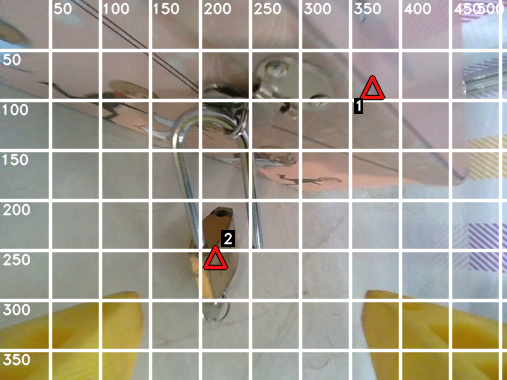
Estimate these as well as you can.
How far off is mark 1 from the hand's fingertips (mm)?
Approximately 70 millimeters.
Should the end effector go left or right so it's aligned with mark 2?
Left.
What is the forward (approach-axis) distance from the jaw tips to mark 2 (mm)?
Approximately 28 millimeters.
